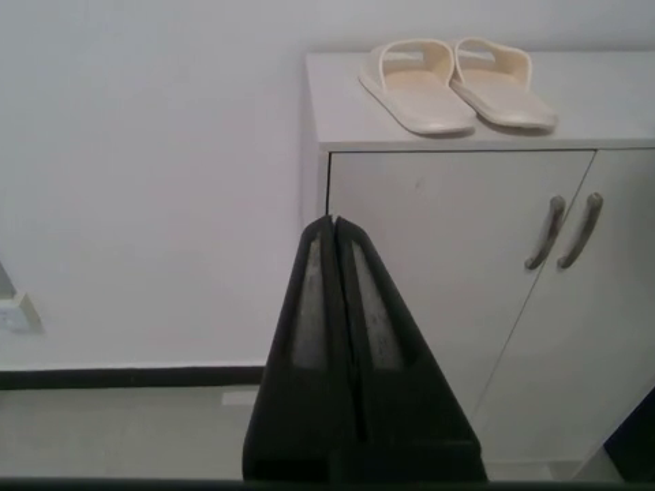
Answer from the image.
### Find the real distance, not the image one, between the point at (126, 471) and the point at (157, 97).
roughly 0.643 m

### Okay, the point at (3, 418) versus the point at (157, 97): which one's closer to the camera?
the point at (157, 97)

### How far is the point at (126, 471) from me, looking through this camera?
roughly 0.757 m

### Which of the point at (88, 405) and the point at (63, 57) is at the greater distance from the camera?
the point at (88, 405)

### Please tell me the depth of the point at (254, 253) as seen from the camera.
roughly 0.713 m

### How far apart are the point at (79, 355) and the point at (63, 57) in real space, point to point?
roughly 0.552 m

